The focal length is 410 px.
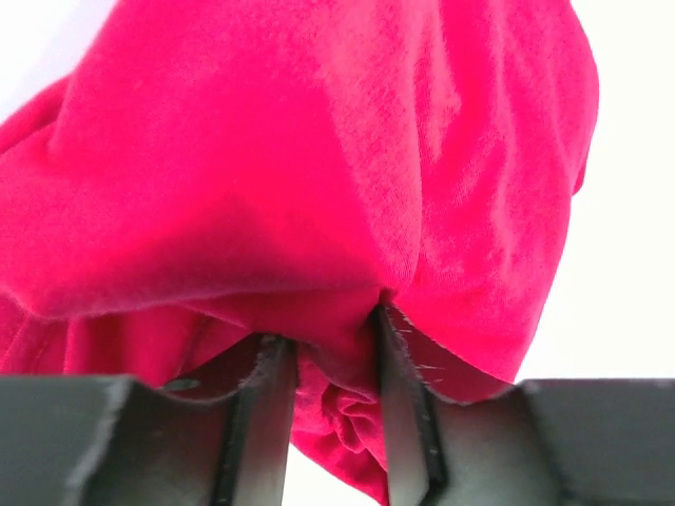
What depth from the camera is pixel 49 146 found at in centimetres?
9.9

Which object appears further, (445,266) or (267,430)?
(445,266)

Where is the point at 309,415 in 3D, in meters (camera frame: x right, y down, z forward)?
(-0.009, 0.054, 0.138)

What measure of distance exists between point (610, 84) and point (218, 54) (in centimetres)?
22.7

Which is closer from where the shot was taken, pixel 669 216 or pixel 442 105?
pixel 442 105

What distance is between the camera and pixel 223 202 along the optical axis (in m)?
0.100

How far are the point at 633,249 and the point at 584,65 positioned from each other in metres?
0.162

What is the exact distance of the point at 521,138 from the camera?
17.1 centimetres

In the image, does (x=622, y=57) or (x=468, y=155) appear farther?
(x=622, y=57)

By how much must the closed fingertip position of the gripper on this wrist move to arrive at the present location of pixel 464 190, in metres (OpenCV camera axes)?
(0.050, -0.042, 0.005)

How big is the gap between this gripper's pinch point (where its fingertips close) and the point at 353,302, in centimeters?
3.2

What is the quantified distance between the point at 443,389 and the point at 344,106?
3.06 inches

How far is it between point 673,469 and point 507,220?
14.8 cm

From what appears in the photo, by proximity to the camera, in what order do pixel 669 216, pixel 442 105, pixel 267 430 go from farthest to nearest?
pixel 669 216 > pixel 442 105 > pixel 267 430

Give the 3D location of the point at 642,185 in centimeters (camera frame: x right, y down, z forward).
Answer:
(20.5, -4.6, 27.1)

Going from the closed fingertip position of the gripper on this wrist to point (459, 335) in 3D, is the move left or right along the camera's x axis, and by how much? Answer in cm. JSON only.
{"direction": "right", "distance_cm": 5.0}

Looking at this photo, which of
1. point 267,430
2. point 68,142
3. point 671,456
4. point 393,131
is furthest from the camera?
point 393,131

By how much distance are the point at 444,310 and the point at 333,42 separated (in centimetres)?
10.0

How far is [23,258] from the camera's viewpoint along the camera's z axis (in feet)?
0.303

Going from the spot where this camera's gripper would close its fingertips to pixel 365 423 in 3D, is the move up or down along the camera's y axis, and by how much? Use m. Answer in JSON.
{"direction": "down", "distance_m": 0.039}

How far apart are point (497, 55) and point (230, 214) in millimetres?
124

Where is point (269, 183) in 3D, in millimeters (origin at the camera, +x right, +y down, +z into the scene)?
(-17, -18, 104)

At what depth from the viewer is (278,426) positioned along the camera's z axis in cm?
9.0

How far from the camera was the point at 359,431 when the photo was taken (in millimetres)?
137

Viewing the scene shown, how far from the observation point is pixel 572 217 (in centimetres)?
23.4

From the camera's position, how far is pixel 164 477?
4.2cm

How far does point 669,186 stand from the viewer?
29.3 cm
